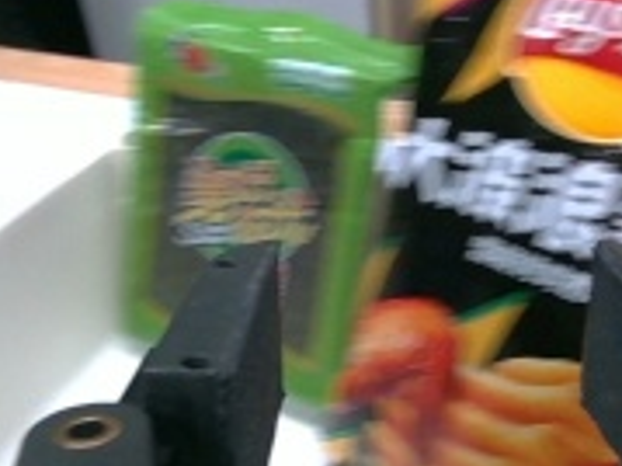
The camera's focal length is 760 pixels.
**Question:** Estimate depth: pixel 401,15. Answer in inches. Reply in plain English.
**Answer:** The camera is 60.9 inches from pixel 401,15.

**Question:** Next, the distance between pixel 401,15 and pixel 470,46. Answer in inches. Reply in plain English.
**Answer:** roughly 55.8 inches

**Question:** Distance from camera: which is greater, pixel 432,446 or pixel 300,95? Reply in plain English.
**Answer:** Pixel 300,95 is deeper.

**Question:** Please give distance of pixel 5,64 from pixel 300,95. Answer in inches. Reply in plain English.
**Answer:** Approximately 17.5 inches.

